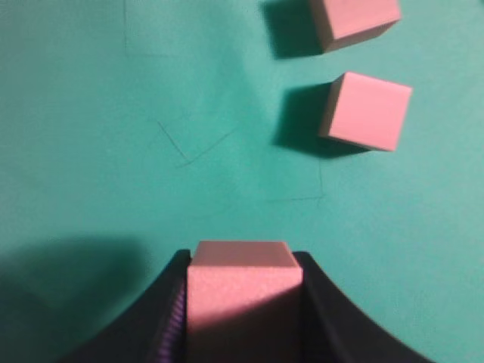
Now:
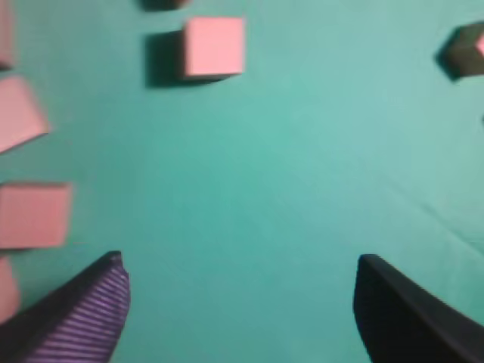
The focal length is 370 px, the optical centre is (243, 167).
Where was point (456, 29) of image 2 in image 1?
out of view
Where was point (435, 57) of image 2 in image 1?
out of view
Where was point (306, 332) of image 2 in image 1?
out of view
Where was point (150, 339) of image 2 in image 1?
[409, 296]
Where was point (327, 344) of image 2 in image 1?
out of view
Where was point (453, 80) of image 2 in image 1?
out of view
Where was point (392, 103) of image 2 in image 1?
out of view
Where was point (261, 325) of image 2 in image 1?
out of view
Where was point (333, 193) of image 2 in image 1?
out of view
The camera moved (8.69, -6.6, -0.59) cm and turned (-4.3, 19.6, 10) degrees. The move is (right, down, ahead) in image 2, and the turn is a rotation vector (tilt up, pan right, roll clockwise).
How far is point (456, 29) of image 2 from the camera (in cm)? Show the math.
In image 1: out of view, so can't triangulate
Depth by eye ≈ 28.7 cm
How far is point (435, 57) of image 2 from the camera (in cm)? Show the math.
In image 1: out of view, so can't triangulate
Depth by eye ≈ 28.5 cm
